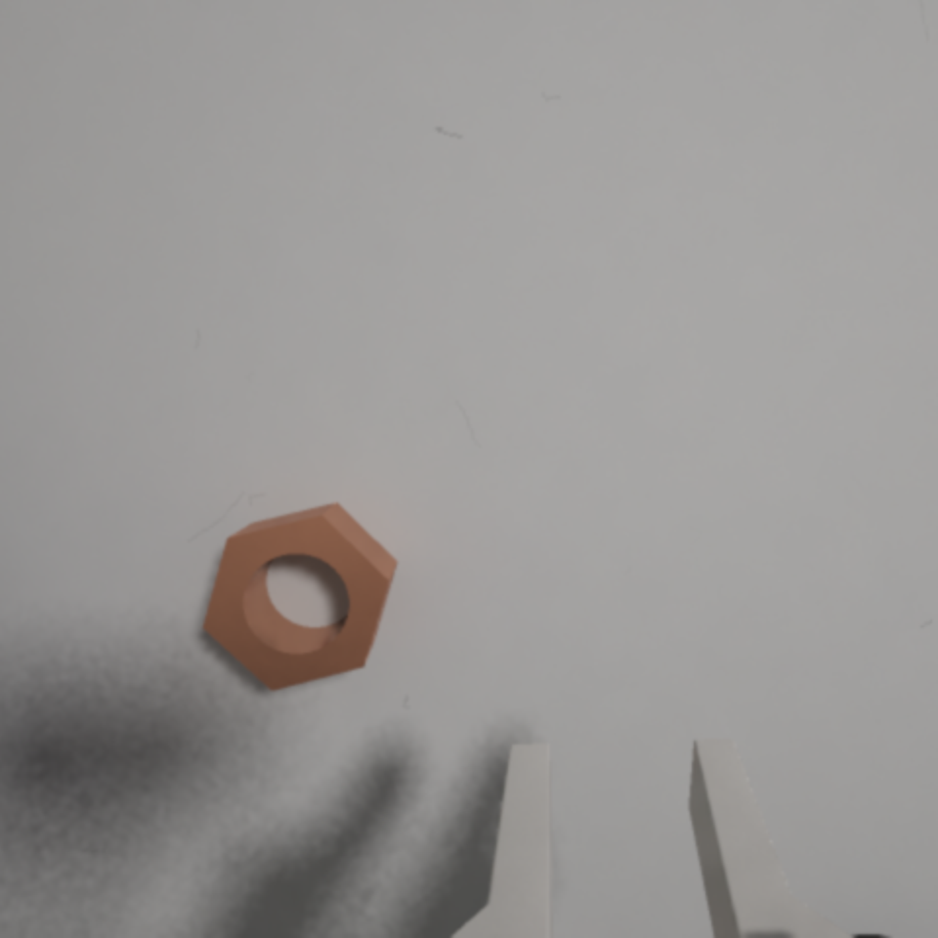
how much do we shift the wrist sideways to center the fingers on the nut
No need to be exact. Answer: 8cm to the left
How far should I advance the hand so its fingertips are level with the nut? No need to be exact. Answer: 6cm
